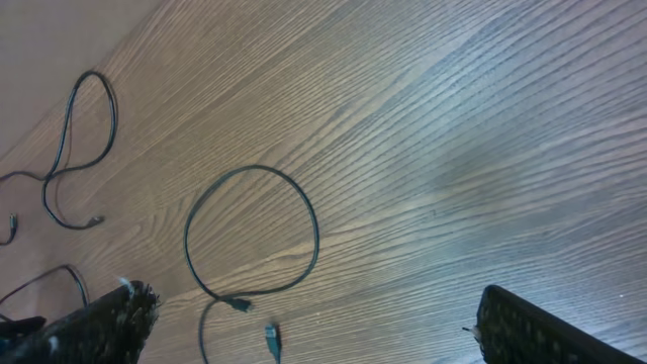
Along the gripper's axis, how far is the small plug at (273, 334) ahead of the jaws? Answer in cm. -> About 21.9 cm along the axis.
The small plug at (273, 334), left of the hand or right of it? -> Should be left.
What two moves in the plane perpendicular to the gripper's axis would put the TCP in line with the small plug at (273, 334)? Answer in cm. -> Go 6.0 cm to the left and 27.2 cm down.
